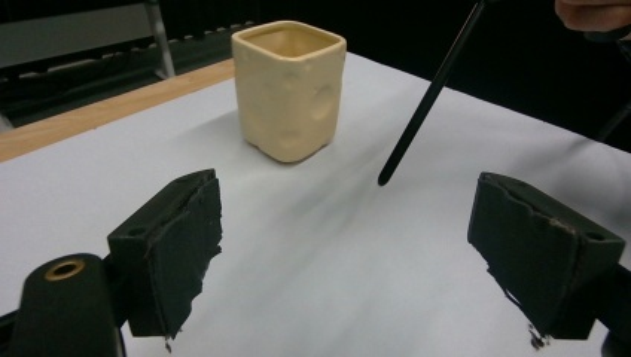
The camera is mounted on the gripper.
physical length of the cream square cup at x=287, y=97 (cm) = 14.1
the cream square cup at x=287, y=97 est. width (cm) = 9.7
depth of the cream square cup at x=287, y=97 (cm) = 27.1
